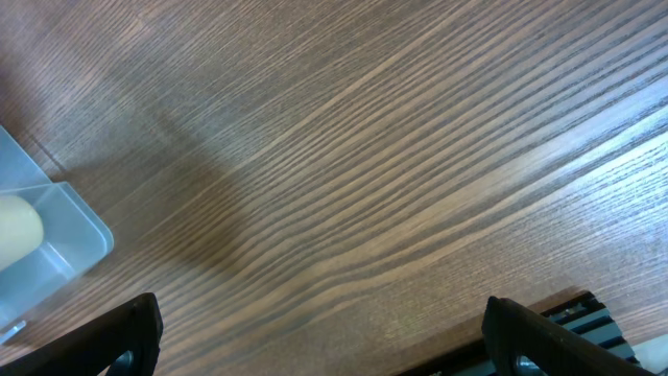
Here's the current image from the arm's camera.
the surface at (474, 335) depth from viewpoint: 28cm.
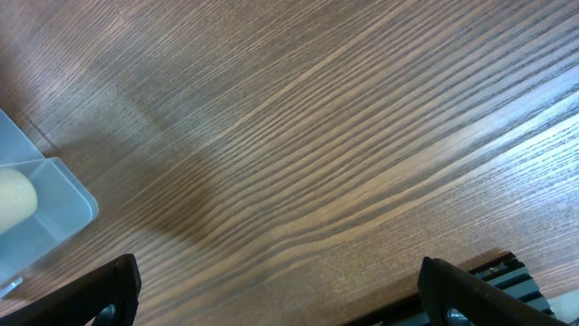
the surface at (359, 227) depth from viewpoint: 27cm.
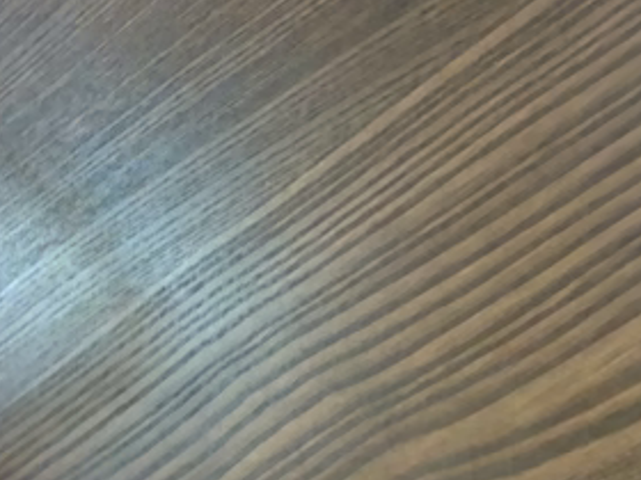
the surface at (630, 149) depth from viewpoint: 23cm.
